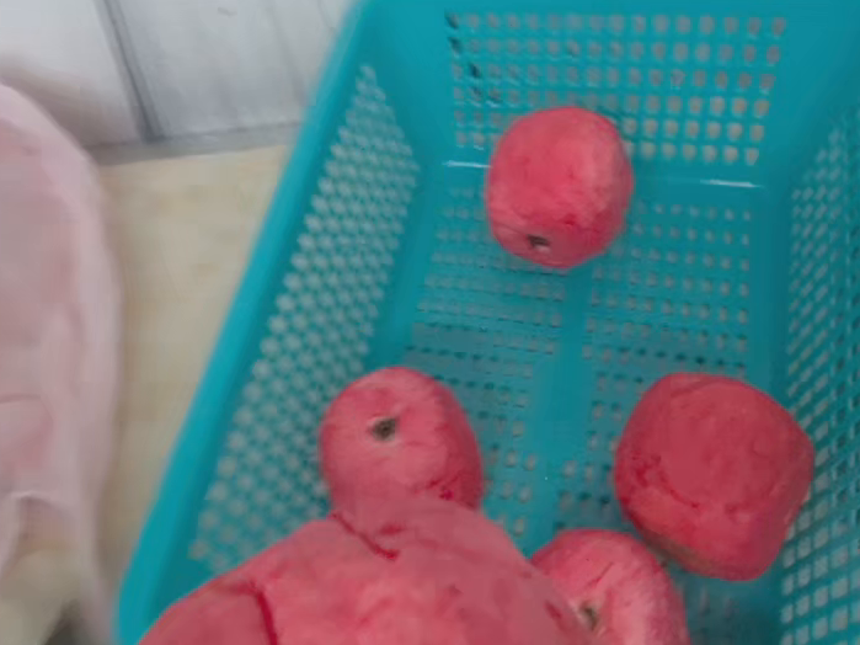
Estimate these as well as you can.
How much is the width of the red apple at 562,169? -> ~66 mm
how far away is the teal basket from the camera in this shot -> ~405 mm
